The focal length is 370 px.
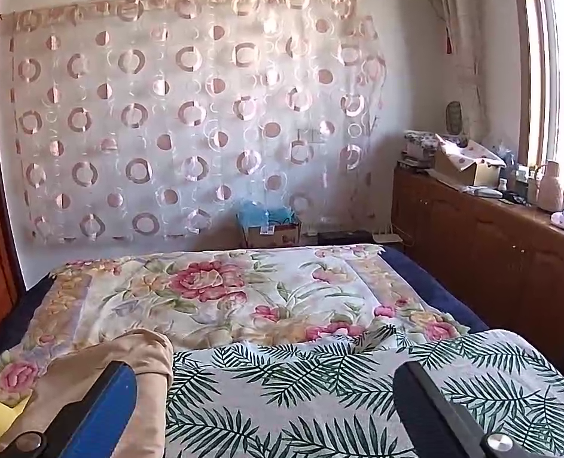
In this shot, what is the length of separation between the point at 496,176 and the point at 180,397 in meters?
1.87

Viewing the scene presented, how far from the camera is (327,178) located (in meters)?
2.20

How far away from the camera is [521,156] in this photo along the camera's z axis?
1694 mm

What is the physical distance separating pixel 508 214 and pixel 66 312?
68.68 inches

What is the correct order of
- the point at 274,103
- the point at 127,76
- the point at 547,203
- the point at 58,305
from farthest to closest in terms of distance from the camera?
1. the point at 274,103
2. the point at 127,76
3. the point at 547,203
4. the point at 58,305

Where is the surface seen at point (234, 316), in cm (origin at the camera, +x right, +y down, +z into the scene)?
(-13.7, 25.4, 104.9)

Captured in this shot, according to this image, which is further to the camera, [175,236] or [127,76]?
[175,236]

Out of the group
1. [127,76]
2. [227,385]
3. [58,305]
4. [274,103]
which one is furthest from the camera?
[274,103]

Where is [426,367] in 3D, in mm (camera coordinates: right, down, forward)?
(196, 179, 441)

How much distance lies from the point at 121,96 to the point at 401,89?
165.7 cm

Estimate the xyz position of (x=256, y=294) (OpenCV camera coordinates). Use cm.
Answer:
(-8.4, 21.3, 119.5)

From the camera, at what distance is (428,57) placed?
2.12 meters

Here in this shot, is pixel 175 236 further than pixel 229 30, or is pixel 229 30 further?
pixel 175 236

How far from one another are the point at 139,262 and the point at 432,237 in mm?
1538

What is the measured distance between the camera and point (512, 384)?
39.5 cm

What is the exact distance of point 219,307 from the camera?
1099 millimetres

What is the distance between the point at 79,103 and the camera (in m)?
1.73

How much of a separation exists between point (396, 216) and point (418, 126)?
0.62m

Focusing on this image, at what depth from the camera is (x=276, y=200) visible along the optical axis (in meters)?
2.17

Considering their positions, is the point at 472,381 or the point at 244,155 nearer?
the point at 472,381

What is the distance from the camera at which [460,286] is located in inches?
69.28

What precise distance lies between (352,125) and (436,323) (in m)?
1.42

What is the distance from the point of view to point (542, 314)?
1.22m
